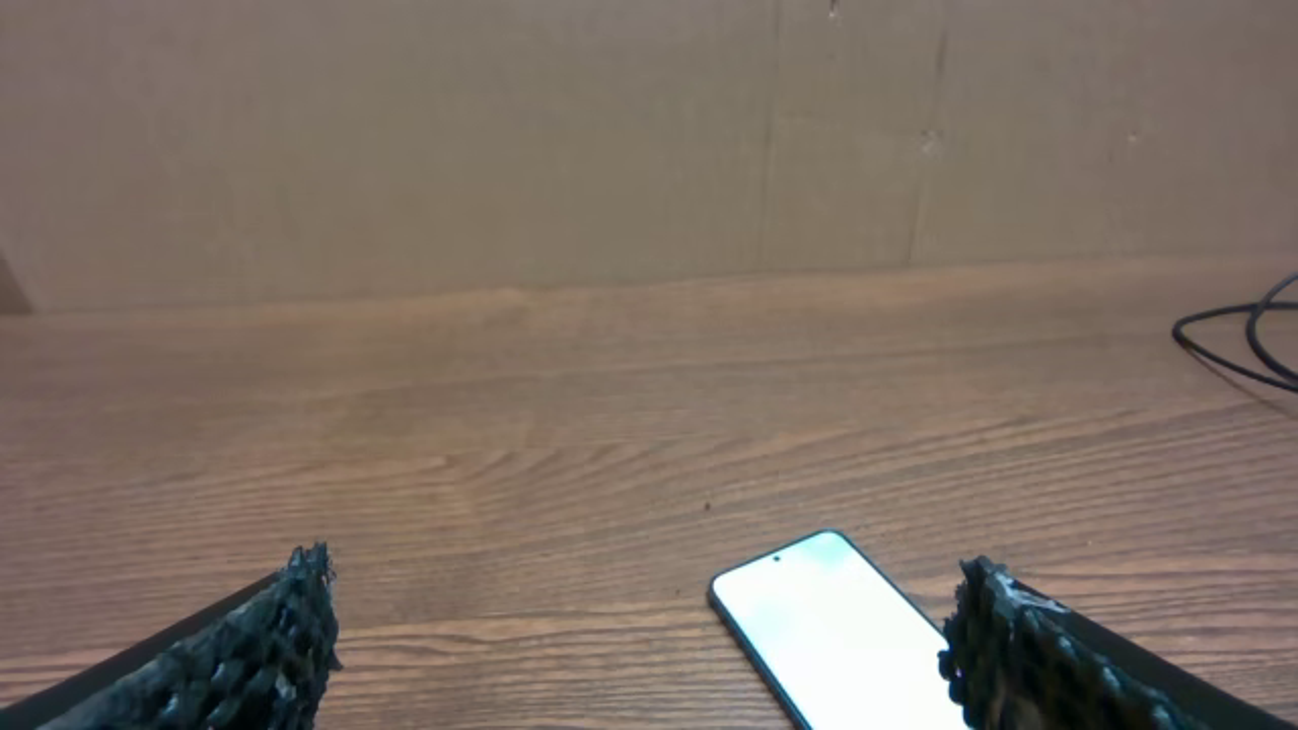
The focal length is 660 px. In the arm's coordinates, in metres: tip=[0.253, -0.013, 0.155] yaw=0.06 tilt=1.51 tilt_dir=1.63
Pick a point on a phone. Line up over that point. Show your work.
Phone: at (840, 641)
Where the gripper would land: below the image
Gap right in the image ≈ 0.079 m
Gap up in the image ≈ 0.112 m
Image right, in the arm's axes = (cos(yaw), sin(yaw)) = (cos(0.06), sin(0.06)) = (0.998, 0.060)
Image up, in the arm's axes = (-sin(yaw), cos(yaw)) = (-0.060, 0.998)
Move = gap right * image right + gap up * image up = 0.079 * (0.998, 0.060) + 0.112 * (-0.060, 0.998) = (0.072, 0.117) m
New position = tip + move = (0.253, -0.013) + (0.072, 0.117) = (0.325, 0.104) m
Distance to move = sqrt(0.072^2 + 0.117^2) = 0.137 m
Lined up before moving (within 0.02 m)? 0.137 >= 0.02, so no
